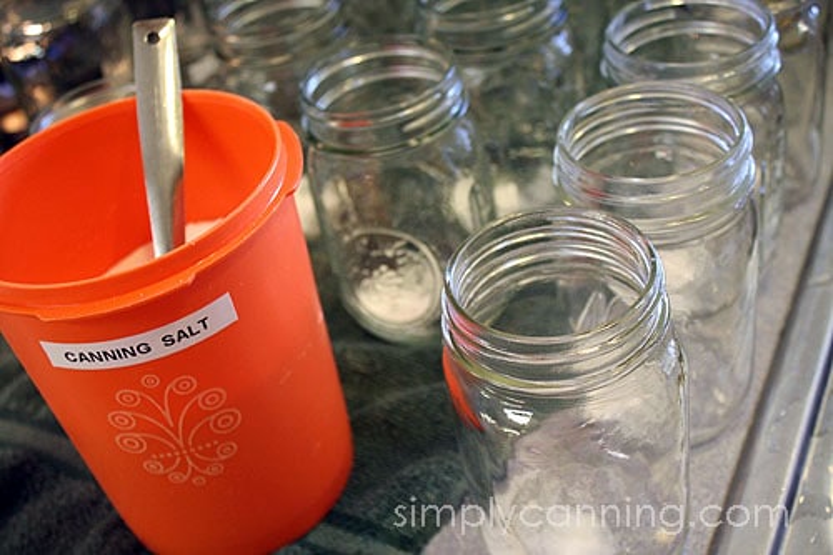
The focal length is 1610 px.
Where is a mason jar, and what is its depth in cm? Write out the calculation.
Location: (680, 215)
Edge pixels: (633, 85), (743, 402)
Size in the image = sqrt((743 - 633)^2 + (402 - 85)^2) = 336 px
True size ≈ 14.2 cm
Depth = focal length * true size / size in the image = 1610 * 14.2 / 336 = 68.0 cm
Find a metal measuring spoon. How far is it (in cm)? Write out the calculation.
Location: (160, 129)
Edge pixels: (154, 19), (167, 250)
Size in the image = sqrt((167 - 154)^2 + (250 - 19)^2) = 231 px
True size ≈ 9.1 cm
Depth = focal length * true size / size in the image = 1610 * 9.1 / 231 = 63.4 cm
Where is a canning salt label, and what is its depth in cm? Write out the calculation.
Location: (145, 340)
Edge pixels: (54, 365), (235, 315)
Size in the image = sqrt((235 - 54)^2 + (365 - 315)^2) = 188 px
True size ≈ 6.8 cm
Depth = focal length * true size / size in the image = 1610 * 6.8 / 188 = 58.2 cm
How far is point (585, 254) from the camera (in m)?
0.638
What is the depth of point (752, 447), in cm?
67.0
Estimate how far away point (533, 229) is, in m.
0.629
